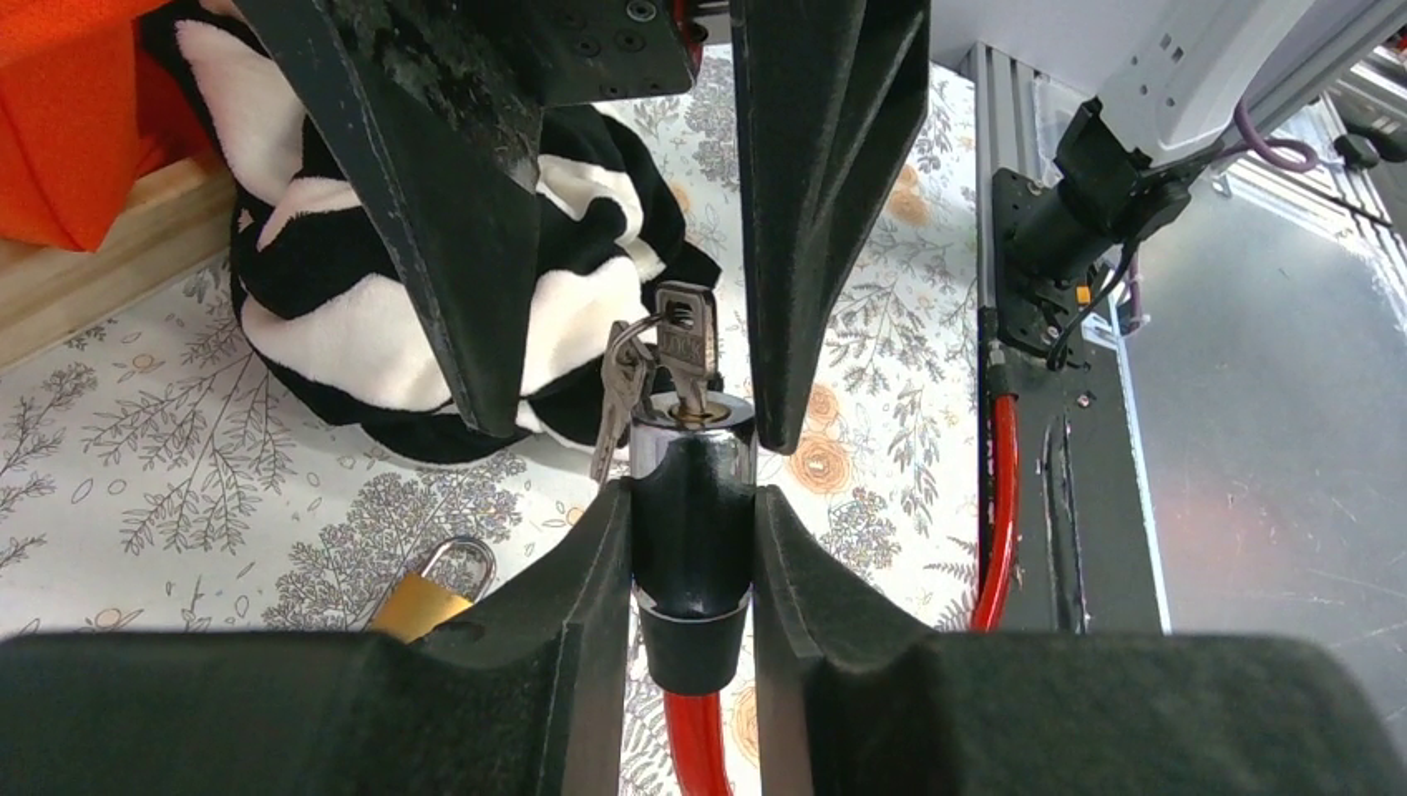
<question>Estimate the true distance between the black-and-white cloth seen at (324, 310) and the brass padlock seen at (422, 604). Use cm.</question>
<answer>12.7 cm.</answer>
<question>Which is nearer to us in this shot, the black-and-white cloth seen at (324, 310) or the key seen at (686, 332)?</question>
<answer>The key.</answer>
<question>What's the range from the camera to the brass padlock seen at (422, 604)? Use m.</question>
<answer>0.300 m.</answer>
